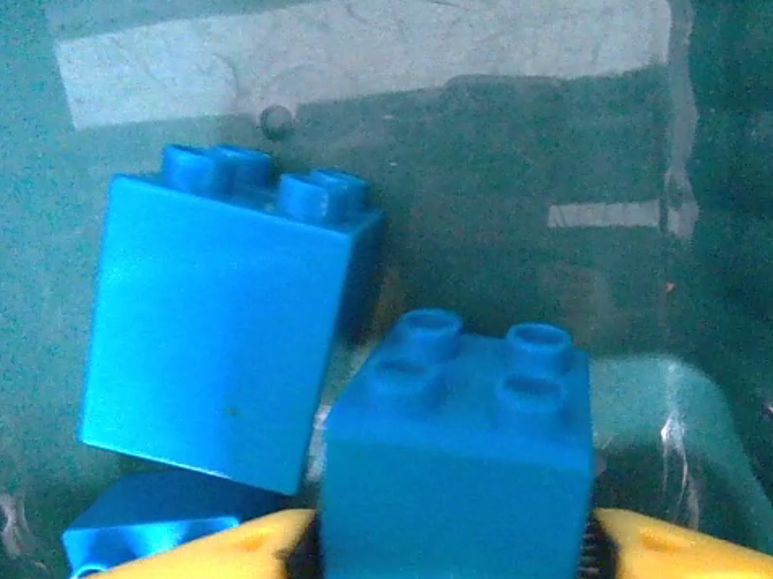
Aligning the fingers with the blue lego at pixel 461,503, as seen in the wrist camera, takes a vertical move of 21mm up.
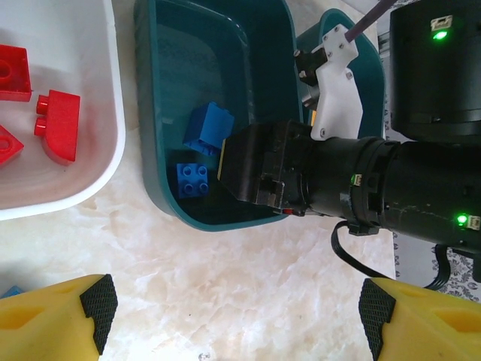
Aligning the fingers with the white container at pixel 113,150, as seen in the wrist camera, takes a vertical move of 7mm up.
